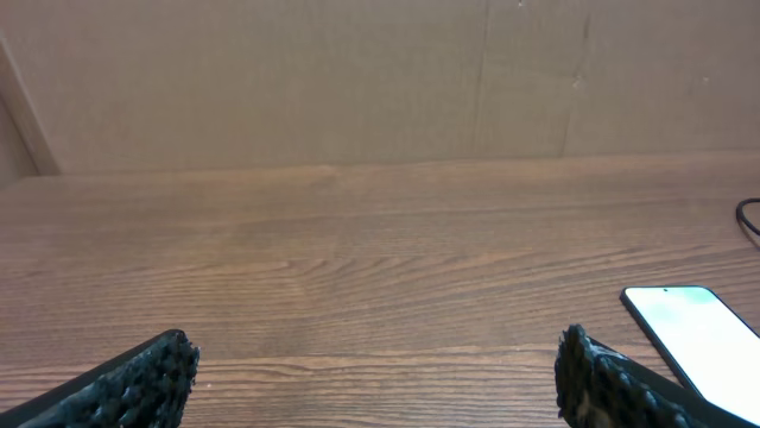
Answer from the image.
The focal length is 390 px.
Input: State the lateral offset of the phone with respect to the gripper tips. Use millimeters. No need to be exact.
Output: About 244 millimeters right.
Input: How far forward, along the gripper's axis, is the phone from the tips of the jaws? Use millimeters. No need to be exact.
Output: 145 millimeters from the fingertips.
